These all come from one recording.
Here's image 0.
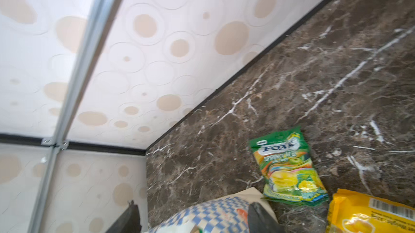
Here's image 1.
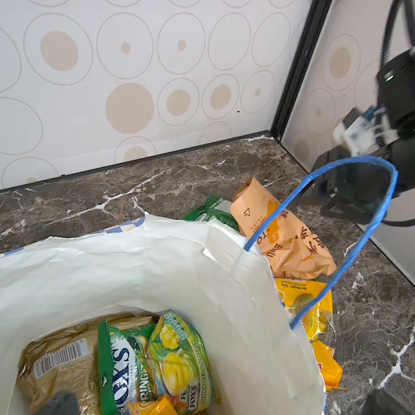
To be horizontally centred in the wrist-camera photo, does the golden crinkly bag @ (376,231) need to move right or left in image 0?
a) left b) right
a) left
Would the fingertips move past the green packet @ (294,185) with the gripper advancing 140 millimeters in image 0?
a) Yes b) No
b) No
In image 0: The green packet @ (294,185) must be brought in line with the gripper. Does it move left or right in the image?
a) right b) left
b) left
